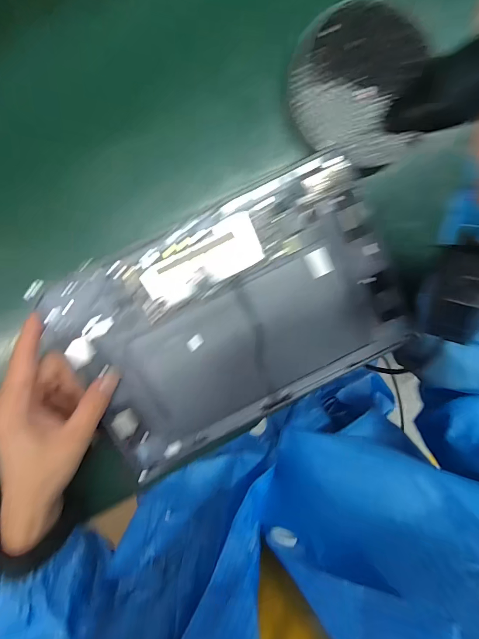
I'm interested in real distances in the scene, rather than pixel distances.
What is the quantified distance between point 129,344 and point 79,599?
0.684 ft

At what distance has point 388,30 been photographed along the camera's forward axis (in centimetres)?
25.7

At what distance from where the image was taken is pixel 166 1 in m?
0.279

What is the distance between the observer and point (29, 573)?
0.254 m

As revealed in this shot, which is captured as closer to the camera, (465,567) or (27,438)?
(465,567)

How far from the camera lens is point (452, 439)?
26.6 cm

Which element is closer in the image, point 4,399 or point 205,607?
point 205,607

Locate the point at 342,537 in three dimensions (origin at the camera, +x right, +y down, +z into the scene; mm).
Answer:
(73, 155, 245)

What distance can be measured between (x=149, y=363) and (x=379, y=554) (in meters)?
0.206

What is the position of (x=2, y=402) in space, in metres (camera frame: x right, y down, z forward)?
(-0.161, 0.056, 0.234)

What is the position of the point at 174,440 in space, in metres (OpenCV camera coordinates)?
(-0.054, 0.100, 0.285)

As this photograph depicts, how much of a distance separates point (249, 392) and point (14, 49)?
31.5 cm

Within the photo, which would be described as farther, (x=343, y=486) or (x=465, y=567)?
(x=343, y=486)

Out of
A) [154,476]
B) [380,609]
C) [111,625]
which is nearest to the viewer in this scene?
[380,609]

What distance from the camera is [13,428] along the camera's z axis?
0.232 m

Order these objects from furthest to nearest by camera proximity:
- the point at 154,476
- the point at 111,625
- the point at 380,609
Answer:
1. the point at 154,476
2. the point at 111,625
3. the point at 380,609

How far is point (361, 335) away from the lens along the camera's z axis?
286 mm

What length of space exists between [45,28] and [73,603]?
441mm

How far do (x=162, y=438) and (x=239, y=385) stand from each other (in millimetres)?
78

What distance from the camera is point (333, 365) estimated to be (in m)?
0.288

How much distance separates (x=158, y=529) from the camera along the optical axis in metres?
0.284

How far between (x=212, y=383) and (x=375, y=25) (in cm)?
29.8

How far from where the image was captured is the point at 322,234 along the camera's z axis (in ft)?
0.886
